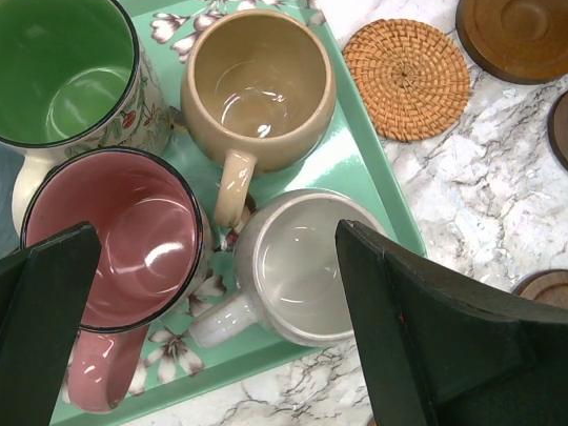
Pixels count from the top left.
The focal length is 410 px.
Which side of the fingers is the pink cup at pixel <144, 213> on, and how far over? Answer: Maybe 59 mm left.
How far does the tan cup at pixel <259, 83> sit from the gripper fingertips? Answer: It measures 188 mm.
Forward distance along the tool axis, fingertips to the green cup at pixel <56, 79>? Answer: Still 169 mm.
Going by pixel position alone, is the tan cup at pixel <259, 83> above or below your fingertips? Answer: The tan cup at pixel <259, 83> appears above the fingertips in the picture.
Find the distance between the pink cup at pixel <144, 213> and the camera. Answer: Depth: 303 mm.
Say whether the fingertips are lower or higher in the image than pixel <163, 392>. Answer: The fingertips are higher in the image.
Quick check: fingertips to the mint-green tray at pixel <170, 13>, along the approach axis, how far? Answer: Something like 251 mm.
